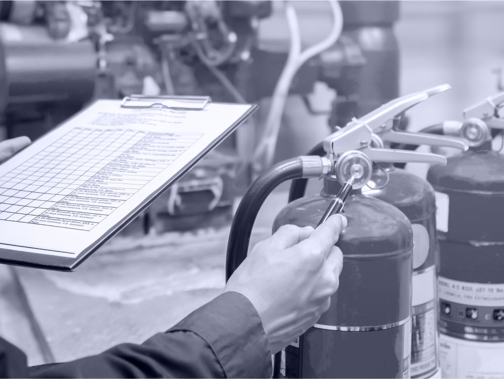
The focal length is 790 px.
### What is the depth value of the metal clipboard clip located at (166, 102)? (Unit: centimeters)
100.5

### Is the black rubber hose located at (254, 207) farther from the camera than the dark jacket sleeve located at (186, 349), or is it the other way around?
black rubber hose

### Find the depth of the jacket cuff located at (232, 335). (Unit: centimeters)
75.0

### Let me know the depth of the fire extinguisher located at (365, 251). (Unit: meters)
0.871

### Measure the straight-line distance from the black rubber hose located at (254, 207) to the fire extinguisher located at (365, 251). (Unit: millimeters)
137

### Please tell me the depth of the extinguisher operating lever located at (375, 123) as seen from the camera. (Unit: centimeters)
96.9

